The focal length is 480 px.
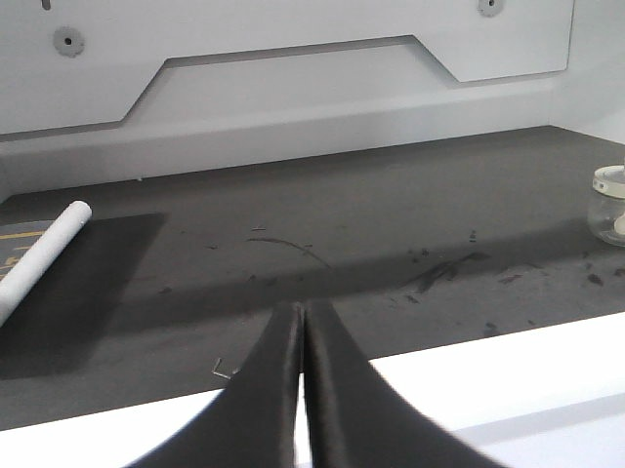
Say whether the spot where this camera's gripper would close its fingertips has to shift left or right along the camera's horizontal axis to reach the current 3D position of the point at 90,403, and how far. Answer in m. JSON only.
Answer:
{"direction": "left", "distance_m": 0.171}

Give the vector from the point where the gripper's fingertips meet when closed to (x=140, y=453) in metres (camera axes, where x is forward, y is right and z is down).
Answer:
(0.208, -0.109, 0.134)

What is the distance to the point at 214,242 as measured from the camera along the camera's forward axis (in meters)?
0.672

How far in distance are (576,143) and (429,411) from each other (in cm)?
84.6

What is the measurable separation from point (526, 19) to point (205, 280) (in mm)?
893

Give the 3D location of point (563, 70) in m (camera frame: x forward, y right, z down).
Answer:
(1.088, 0.590, -0.319)

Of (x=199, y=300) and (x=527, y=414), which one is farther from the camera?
(x=199, y=300)

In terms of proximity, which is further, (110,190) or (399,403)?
(110,190)

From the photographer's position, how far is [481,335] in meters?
0.433

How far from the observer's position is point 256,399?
0.075 metres

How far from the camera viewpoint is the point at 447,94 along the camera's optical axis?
3.521ft

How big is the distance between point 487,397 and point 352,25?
0.801 meters

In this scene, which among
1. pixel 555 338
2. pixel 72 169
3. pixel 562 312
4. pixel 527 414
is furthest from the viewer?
pixel 72 169

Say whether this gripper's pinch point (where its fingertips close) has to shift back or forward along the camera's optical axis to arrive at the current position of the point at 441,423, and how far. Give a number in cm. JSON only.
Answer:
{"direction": "forward", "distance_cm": 22.2}

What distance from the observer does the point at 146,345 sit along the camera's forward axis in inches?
17.97

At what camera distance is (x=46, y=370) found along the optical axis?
434 mm

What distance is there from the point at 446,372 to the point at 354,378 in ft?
1.057

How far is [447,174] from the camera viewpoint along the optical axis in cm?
87.7

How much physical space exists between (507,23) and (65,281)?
38.20 inches

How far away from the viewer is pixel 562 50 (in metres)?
1.066

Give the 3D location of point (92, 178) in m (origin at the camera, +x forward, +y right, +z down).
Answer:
(1.001, -0.432, -0.069)

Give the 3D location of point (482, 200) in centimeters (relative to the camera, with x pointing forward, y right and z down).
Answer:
(73.8, 27.8, -1.8)

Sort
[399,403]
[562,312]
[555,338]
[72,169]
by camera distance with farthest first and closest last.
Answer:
[72,169], [562,312], [555,338], [399,403]

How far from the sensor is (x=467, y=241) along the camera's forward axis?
61.0cm

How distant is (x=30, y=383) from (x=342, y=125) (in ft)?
2.600

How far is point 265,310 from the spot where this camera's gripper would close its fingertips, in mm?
385
